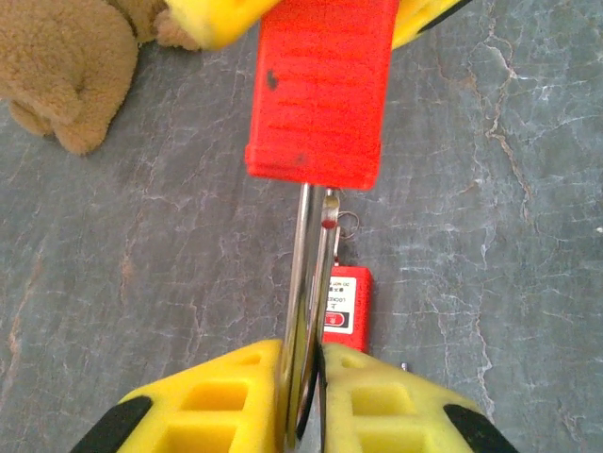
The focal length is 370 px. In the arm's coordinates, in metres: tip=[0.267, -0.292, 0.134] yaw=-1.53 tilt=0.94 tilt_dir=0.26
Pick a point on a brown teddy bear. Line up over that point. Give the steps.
Brown teddy bear: at (68, 51)
Going straight down, the gripper lands at: (372, 388)
Offset right in the image ≈ -0.213 m
Offset up in the image ≈ 0.255 m
Image right, in the arm's axes = (cos(yaw), sin(yaw)) = (cos(-1.53), sin(-1.53)) = (0.041, -0.999)
Image up, in the arm's axes = (-sin(yaw), cos(yaw)) = (0.999, 0.041)
Move = offset right × image right + offset up × image up = -0.213 × (0.041, -0.999) + 0.255 × (0.999, 0.041) = (0.246, 0.223) m
Goal = tip + move = (0.267, -0.292) + (0.246, 0.223) = (0.513, -0.069) m
Distance to move = √(0.246² + 0.223²) = 0.332 m
Already lined up (within 0.02 m)? 0.332 ≥ 0.02, so no
